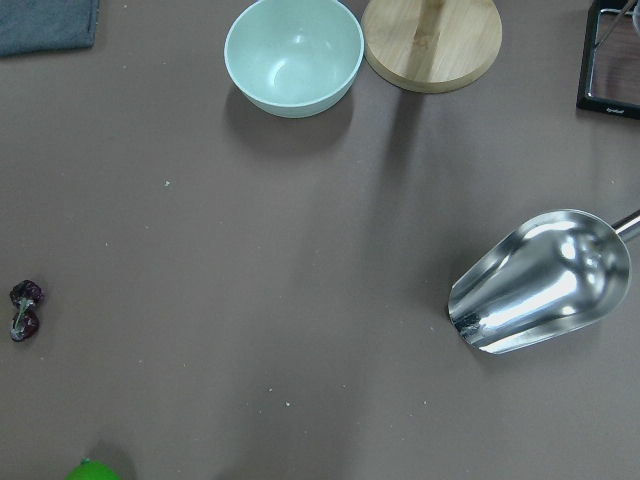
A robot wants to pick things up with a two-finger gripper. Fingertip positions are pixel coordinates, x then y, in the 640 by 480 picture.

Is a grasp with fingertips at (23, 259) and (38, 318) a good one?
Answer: No

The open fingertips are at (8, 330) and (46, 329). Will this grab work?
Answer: Yes

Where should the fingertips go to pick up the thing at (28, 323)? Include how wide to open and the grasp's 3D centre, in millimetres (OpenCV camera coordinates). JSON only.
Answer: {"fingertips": [[10, 303], [51, 296]], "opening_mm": 41, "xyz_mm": [-279, 59, 443]}

